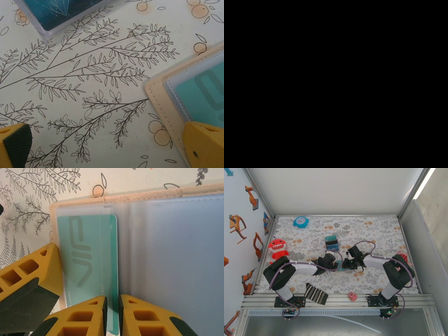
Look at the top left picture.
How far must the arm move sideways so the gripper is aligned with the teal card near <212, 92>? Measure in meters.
Close to 0.066 meters right.
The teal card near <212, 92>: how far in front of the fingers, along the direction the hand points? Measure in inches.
The teal card near <212, 92> is 0.5 inches ahead.
